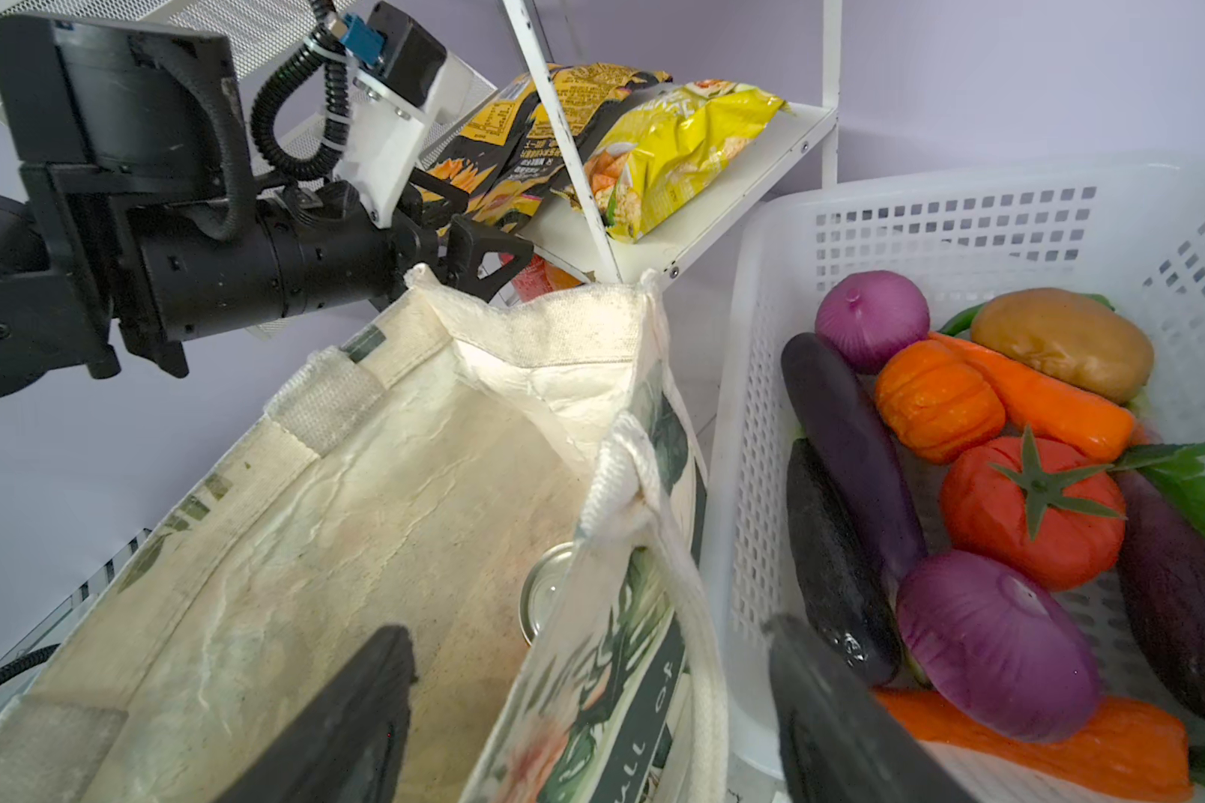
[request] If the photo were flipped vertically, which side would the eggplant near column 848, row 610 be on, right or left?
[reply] right
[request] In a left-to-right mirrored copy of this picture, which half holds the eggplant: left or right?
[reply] left
